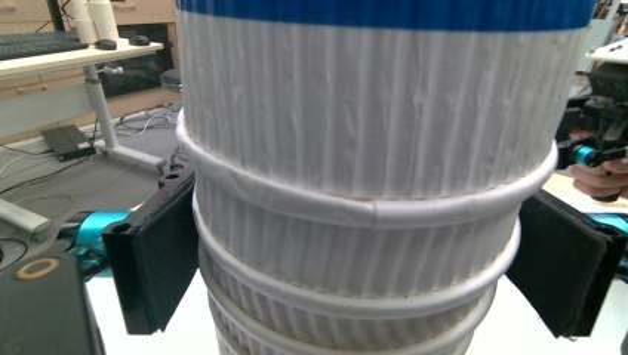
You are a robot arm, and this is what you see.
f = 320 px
Prompt: Pixel (54, 153) is how far from the camera? Round it. Say it as you would aloud.
Response: one hundred eighty centimetres

Prompt: Compute the depth of pixel (606, 274) in camera coordinates. Round it. Say it as you would aloud.
Response: six centimetres

Prompt: What distance is pixel (62, 21) from the camera at? Round it. Say it as you would aloud.
Response: one hundred fifty-two centimetres

Prompt: I'd like the distance from the camera to pixel (162, 142). Round it. Say it as you would aloud.
Response: one hundred ninety-seven centimetres

Prompt: What depth would a depth sensor at the camera report for pixel (162, 123)? Round it. Say it as you would aloud.
Response: two hundred twenty-six centimetres

